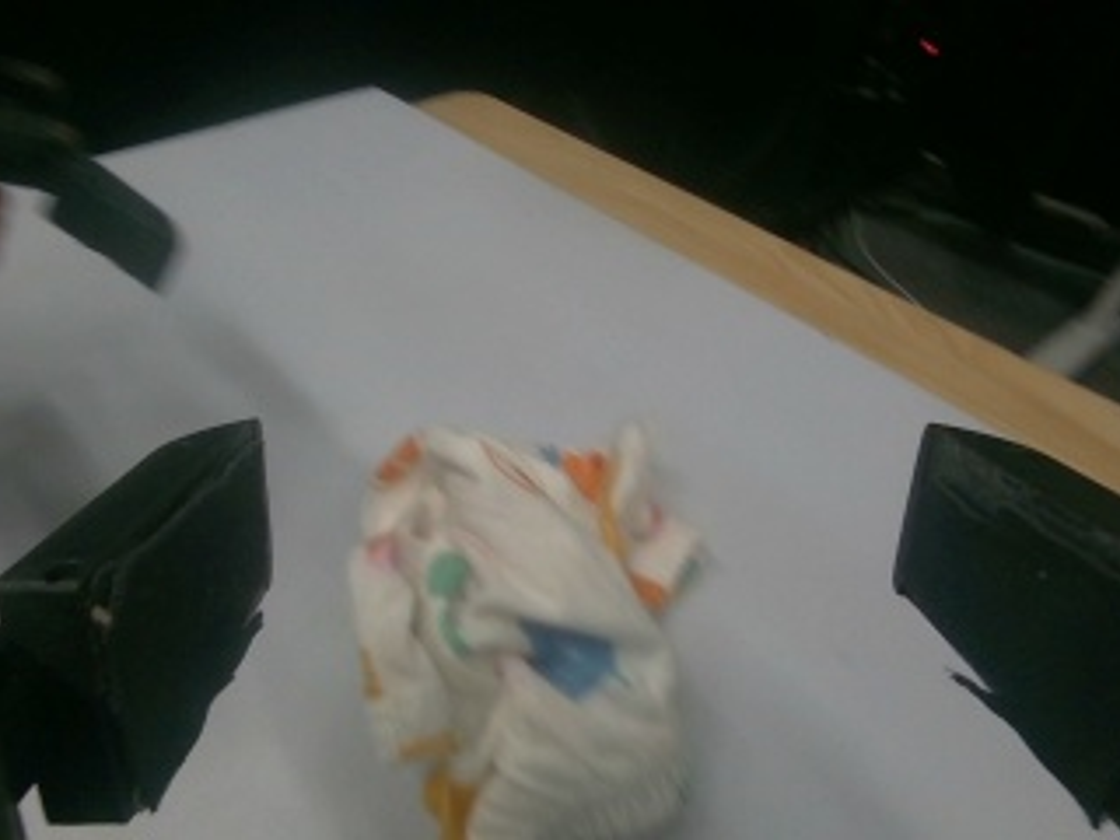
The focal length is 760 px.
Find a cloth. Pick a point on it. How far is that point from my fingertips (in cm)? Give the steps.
Where the fingertips would meet: at (566, 463), depth ≈ 11.2 cm
Cloth: at (519, 565), depth ≈ 19.6 cm
Forward = object depth − fingertip depth = 19.6 − 11.2 = 8.4 cm
Right of the fingertips ≈ -0.5 cm
Down from the fingertips ≈ 3.1 cm
Straight-line distance = √(forward² + right² + down²) = √(8.4² + (-0.5)² + 3.1²) = 9.0 cm
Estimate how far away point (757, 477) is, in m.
0.30
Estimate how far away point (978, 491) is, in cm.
7.8
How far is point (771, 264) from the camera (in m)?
0.46
